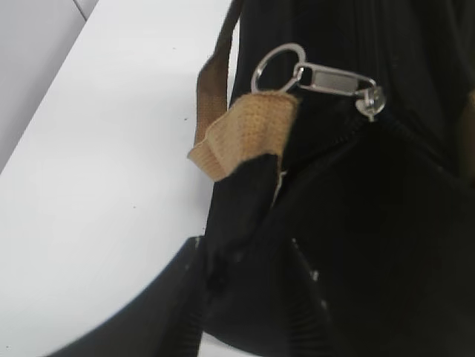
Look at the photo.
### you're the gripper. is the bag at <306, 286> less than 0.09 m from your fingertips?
Yes

